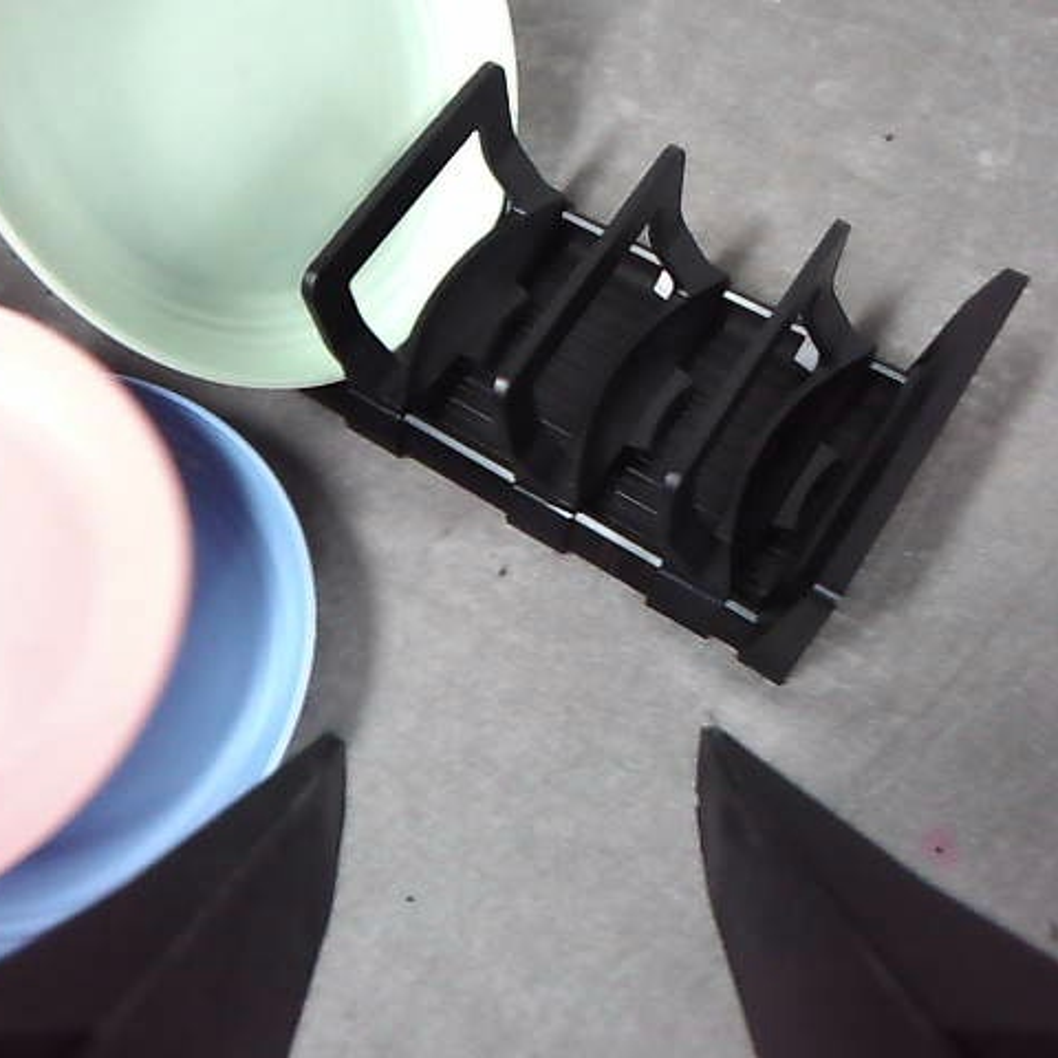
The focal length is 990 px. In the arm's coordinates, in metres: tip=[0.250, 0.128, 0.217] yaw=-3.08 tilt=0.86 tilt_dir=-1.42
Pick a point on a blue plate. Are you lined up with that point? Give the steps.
Blue plate: at (217, 737)
Going straight down, the gripper lands at: (577, 929)
Gap right in the picture ≈ -0.112 m
Gap up in the picture ≈ 0.055 m
Picture right, in the arm's axes = (cos(yaw), sin(yaw)) = (cos(-3.08), sin(-3.08)) = (-0.998, -0.062)
Picture up, in the arm's axes = (-sin(yaw), cos(yaw)) = (0.062, -0.998)
Move = gap right * picture right + gap up * picture up = -0.112 * (-0.998, -0.062) + 0.055 * (0.062, -0.998) = (0.115, -0.048) m
New position = tip + move = (0.250, 0.128) + (0.115, -0.048) = (0.365, 0.080) m
Distance to move = sqrt(0.115^2 + (-0.048)^2) = 0.125 m
Lined up (within 0.02 m)? 0.125 >= 0.02, so no
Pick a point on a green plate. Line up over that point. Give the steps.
Green plate: at (168, 153)
Going straight down, the gripper lands at: (577, 929)
Gap right in the picture ≈ -0.120 m
Gap up in the picture ≈ 0.217 m
Picture right, in the arm's axes = (cos(yaw), sin(yaw)) = (cos(-3.08), sin(-3.08)) = (-0.998, -0.062)
Picture up, in the arm's axes = (-sin(yaw), cos(yaw)) = (0.062, -0.998)
Move = gap right * picture right + gap up * picture up = -0.120 * (-0.998, -0.062) + 0.217 * (0.062, -0.998) = (0.133, -0.209) m
New position = tip + move = (0.250, 0.128) + (0.133, -0.209) = (0.383, -0.081) m
Distance to move = sqrt(0.133^2 + (-0.209)^2) = 0.248 m
Lined up before moving (within 0.02 m)? 0.248 >= 0.02, so no
